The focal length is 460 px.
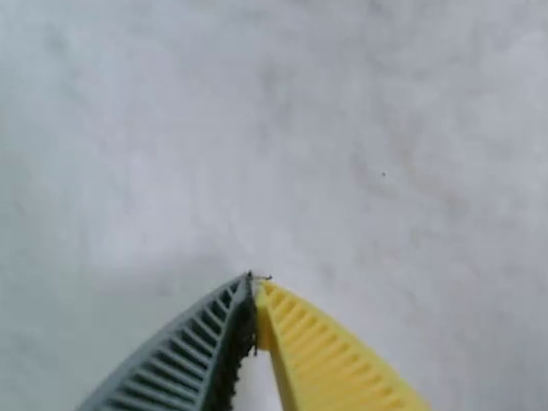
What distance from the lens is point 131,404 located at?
0.265 ft

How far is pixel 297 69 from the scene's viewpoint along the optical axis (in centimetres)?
14.9

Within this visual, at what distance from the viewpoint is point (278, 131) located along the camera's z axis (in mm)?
146

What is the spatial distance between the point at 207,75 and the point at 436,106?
74mm

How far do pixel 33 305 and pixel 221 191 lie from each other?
6.8 centimetres

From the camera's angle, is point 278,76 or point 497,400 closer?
point 497,400

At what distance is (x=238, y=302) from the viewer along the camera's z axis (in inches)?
4.53

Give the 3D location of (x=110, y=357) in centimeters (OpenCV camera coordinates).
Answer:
(-5.0, 4.6, 14.0)

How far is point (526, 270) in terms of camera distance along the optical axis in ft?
0.44

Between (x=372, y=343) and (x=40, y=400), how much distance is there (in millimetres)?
102

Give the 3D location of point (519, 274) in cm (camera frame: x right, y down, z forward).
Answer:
(7.2, 2.0, 13.3)

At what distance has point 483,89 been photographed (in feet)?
0.47

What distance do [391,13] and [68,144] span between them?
0.369 feet

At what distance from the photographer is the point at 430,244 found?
137 mm

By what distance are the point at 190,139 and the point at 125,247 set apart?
0.04m

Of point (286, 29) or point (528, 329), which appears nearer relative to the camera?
point (528, 329)

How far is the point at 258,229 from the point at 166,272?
3.1 cm

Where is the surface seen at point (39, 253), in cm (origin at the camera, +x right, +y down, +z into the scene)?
(-7.4, 1.5, 14.7)

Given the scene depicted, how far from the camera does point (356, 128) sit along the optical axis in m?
0.14

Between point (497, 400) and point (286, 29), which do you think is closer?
point (497, 400)

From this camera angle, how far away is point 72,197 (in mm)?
149
